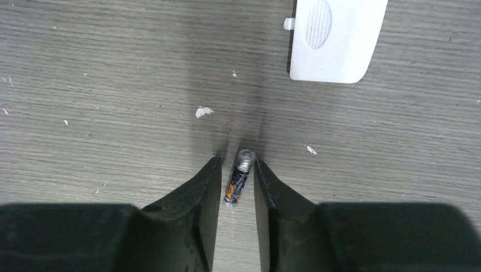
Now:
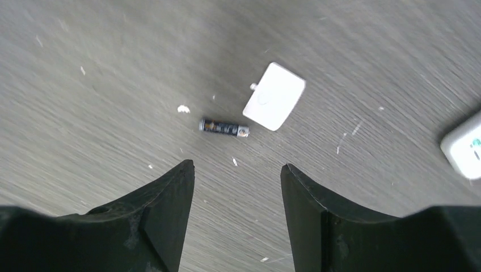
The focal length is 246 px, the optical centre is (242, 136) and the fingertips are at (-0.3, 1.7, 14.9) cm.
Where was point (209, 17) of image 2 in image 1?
out of view
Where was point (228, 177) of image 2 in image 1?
[310, 172]
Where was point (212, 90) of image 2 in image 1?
[227, 65]
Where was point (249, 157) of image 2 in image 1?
[331, 136]
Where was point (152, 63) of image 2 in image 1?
[128, 70]
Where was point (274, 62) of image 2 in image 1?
out of view
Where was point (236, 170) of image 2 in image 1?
[318, 160]
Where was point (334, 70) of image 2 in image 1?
out of view
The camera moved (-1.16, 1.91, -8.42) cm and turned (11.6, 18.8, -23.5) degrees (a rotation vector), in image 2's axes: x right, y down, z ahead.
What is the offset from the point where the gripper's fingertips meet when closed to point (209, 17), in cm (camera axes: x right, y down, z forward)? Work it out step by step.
Same point in image 1: out of view, so can't triangulate
Depth ≈ 18.3 cm
Right of the camera ≈ -2.5 cm
Down from the camera ≈ -9.0 cm
From the fingertips = (right, down, depth) - fingertips = (-2.5, -9.0, 18.3) - (-0.3, 1.7, 14.9) = (-2.2, -10.7, 3.4) cm
Between the fingers? no
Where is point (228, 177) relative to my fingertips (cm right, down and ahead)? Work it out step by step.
Same point in image 1: (310, 172)
Lens distortion: small
Without the rotation = (310, 172) rotated by (-11.6, -18.8, 23.5) degrees = (200, 231)
Parallax in y = 231 - 177 = 54 px
Pixels from centre = 231 - 136 = 95 px
Depth = (focal length * move down - pixels from centre * move ahead) / parallax = (246 * 1.91 - 95 * (-8.42)) / 54 = (469.86 - (-799.9)) / 54 = 1269.76 / 54 = 23.5 cm
Right of the camera = (x - centre x) * depth / focal length = (228 - 242) * 23.5 / 246 = -1.3 cm
Down from the camera = (y - centre y) * depth / focal length = (177 - 136) * 23.5 / 246 = 3.9 cm
From the fingertips = (right, down, depth) - fingertips = (-1.3, 3.9, 23.5) - (-0.3, 1.7, 14.9) = (-1.0, 2.2, 8.6) cm
Between the fingers? no
